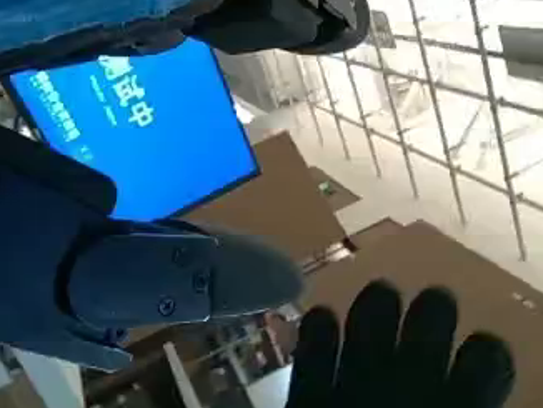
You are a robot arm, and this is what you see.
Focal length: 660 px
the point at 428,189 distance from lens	193.9in.
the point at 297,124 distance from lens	235.6in.
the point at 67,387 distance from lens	40.0in.
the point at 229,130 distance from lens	47.8in.
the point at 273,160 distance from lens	148.0in.
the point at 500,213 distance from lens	170.0in.
